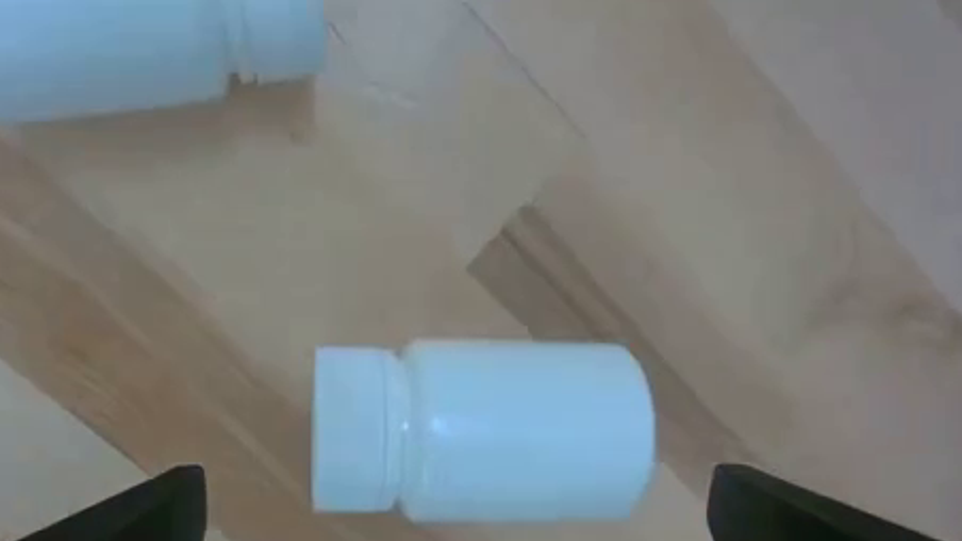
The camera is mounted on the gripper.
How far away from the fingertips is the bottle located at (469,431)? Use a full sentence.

The Euclidean distance from the gripper fingertips to the bottle located at (469,431) is 29 mm.

